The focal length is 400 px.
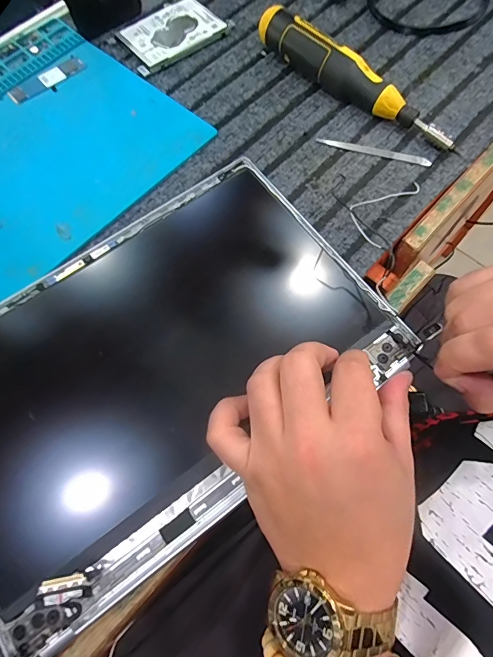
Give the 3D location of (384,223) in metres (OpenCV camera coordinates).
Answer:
(0.116, -0.088, 0.329)

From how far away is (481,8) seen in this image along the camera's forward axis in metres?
0.418

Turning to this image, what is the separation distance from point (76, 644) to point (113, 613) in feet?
0.085

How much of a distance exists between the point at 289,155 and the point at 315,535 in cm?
30.6

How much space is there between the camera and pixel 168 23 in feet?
1.352

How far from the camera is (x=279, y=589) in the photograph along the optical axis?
220 millimetres

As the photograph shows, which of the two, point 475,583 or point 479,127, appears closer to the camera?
point 475,583

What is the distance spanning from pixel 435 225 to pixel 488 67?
0.659ft

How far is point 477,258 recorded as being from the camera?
46.24 inches

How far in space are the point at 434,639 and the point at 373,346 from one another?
0.178 meters

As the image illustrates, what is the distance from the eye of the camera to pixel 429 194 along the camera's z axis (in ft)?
1.105

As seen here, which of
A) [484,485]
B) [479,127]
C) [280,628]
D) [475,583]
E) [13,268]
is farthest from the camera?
[479,127]

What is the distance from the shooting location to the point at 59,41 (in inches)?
16.38

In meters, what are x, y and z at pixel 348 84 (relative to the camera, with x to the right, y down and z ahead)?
(0.093, -0.221, 0.357)

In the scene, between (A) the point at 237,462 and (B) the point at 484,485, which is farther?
(B) the point at 484,485

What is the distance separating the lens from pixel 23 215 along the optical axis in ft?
1.111

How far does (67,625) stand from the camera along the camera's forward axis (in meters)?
0.230

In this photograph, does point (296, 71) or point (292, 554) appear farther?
point (296, 71)

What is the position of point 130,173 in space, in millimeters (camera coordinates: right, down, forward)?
(-104, -140, 357)

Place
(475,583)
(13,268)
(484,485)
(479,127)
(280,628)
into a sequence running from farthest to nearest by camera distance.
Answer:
(479,127), (13,268), (484,485), (475,583), (280,628)

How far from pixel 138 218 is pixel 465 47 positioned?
375 millimetres

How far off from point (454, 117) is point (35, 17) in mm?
444

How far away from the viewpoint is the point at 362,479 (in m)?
0.192
